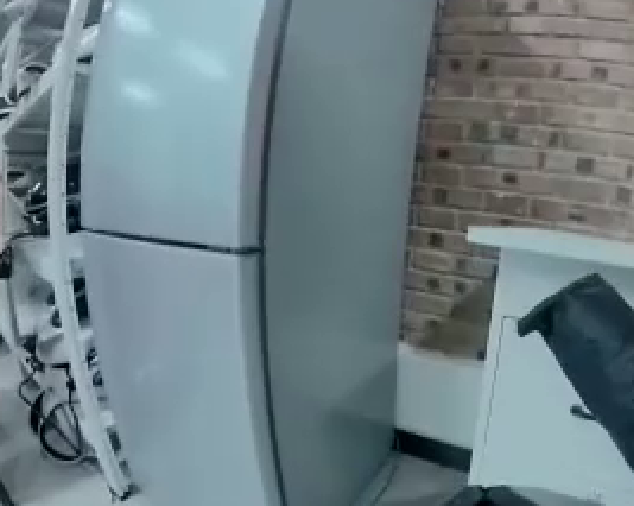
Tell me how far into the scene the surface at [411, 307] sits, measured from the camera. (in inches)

39.7 inches

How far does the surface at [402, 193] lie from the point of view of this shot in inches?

34.4 inches

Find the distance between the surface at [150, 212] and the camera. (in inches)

23.5 inches

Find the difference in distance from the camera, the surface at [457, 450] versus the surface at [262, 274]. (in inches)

14.4 inches

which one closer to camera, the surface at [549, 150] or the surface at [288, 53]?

the surface at [288, 53]

